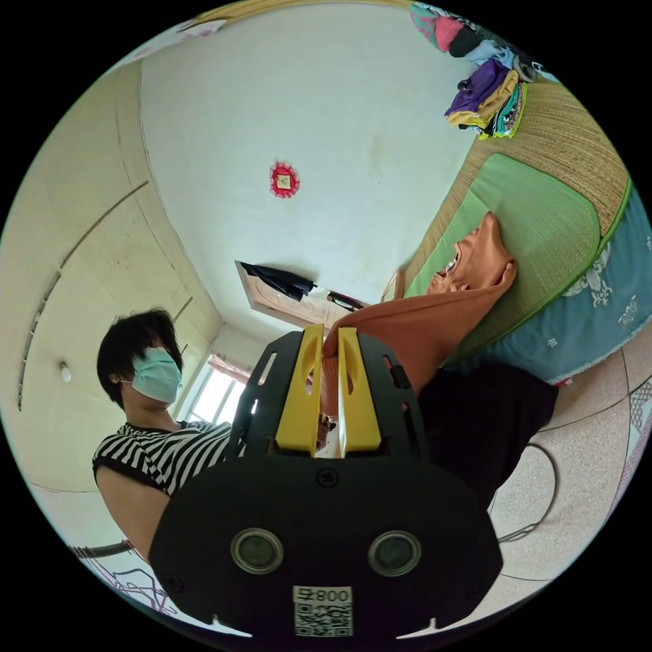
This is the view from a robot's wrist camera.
Question: Range to the point at <282, 252>? Roughly is fine.
Answer: 2.3 m

Question: Estimate the distance between the camera and the point at <216, 376>. Roughly is fine.
Answer: 5.0 m

Question: the point at <188, 354> vs the point at <221, 380>, which is further away
Answer: the point at <221, 380>

Question: Tell me how far into the scene the point at <250, 307> sits, measured from the camera. Roughly is fine.
Answer: 3.9 m

Question: Please determine how far apart the point at <282, 252> and the point at <267, 326> are. Roughly is fine.
Answer: 2.5 m

Question: Determine the distance from the point at <221, 380> to the point at <295, 322>. Roughly is fine.
Answer: 3.1 m

Question: Check: the point at <267, 326> nearer than 2.8 m to camera? (yes/no)
Answer: no

